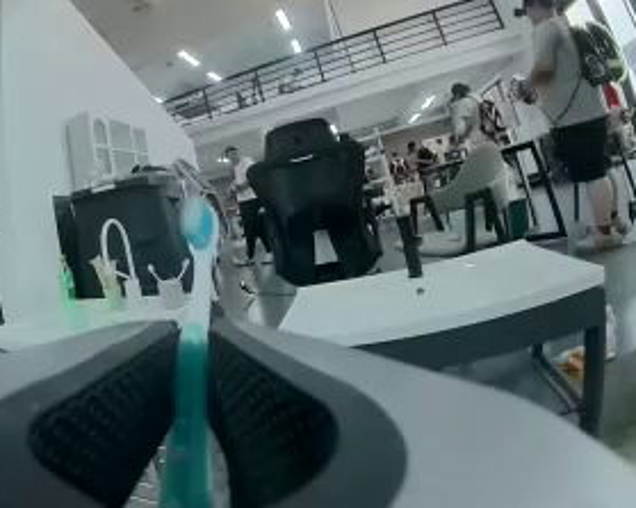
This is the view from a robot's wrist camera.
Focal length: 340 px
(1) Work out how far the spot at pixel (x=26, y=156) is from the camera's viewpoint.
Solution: About 109.6 centimetres from the camera.
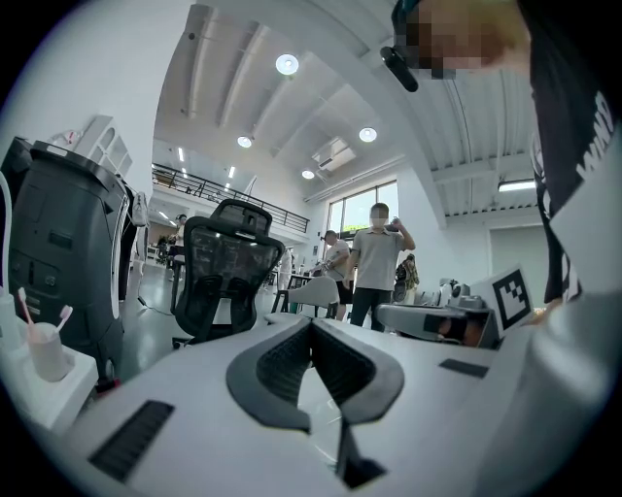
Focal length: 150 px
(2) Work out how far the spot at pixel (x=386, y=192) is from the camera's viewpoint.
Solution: About 463.9 centimetres from the camera.
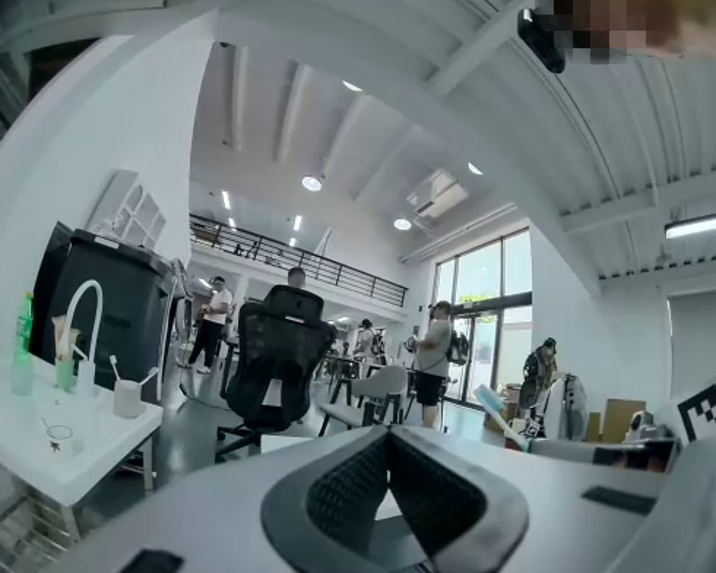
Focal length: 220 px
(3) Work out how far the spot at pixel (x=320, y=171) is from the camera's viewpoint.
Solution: About 610.9 centimetres from the camera.
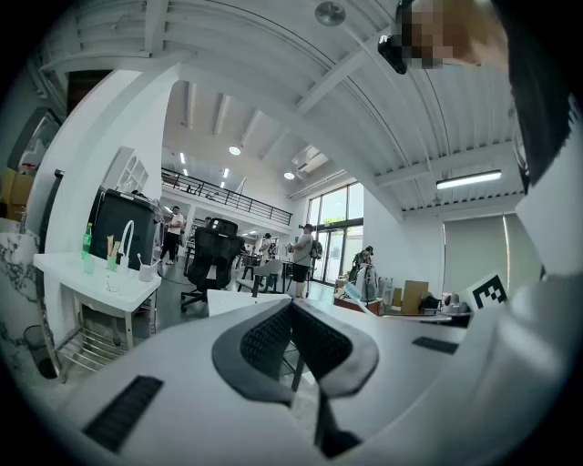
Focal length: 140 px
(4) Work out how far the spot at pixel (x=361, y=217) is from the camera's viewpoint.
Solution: About 469.4 centimetres from the camera.
